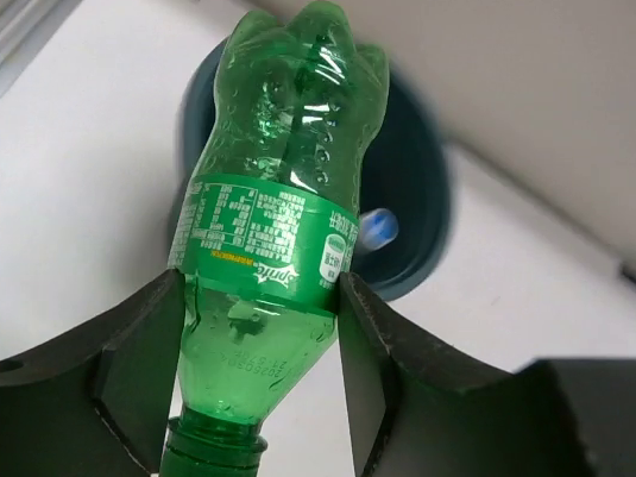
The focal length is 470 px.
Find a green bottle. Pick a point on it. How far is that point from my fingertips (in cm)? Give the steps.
Where the fingertips would meet: pixel (260, 282), depth ≈ 14.9 cm
Green bottle: pixel (266, 231), depth ≈ 13.8 cm
Forward = object depth − fingertip depth = 13.8 − 14.9 = -1.1 cm
Right of the fingertips ≈ 0.2 cm
Down from the fingertips ≈ -1.6 cm
Straight-line distance = √(forward² + right² + down²) = √((-1.1)² + 0.2² + (-1.6)²) = 2.0 cm
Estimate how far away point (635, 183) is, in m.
0.704
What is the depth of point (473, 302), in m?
0.689
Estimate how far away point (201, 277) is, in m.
0.138
